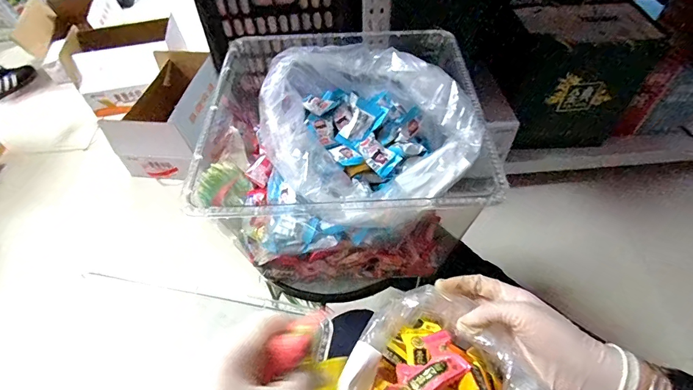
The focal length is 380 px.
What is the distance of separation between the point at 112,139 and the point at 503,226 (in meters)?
1.127

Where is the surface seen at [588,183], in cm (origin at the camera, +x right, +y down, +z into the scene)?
(66.9, -3.3, 105.9)

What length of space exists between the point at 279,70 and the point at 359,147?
0.115m

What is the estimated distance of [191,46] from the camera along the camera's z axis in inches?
56.80

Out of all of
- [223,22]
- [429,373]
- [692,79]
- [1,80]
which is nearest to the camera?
[429,373]

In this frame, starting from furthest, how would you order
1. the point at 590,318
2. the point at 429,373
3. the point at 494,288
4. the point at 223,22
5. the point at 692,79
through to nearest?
the point at 590,318
the point at 692,79
the point at 223,22
the point at 494,288
the point at 429,373

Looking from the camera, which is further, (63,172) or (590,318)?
(63,172)

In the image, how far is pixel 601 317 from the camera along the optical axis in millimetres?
1067

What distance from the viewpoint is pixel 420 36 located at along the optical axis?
0.496m

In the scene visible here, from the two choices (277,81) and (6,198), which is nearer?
(277,81)

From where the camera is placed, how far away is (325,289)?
495 millimetres

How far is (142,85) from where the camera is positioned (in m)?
1.281

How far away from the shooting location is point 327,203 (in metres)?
0.380

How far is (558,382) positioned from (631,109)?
97.2 centimetres

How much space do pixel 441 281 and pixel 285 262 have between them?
0.630 ft

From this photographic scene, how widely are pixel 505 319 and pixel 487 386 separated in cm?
6.1

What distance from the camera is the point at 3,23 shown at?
5.479 feet

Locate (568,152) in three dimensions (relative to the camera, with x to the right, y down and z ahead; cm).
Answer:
(59.7, -11.4, 103.3)

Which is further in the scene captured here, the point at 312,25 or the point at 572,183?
the point at 572,183

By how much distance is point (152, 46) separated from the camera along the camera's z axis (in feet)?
4.068

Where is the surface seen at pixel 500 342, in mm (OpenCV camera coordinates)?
(141, 135, 350)

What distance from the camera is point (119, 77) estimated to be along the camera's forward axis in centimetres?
127.4

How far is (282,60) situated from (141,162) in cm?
87.9
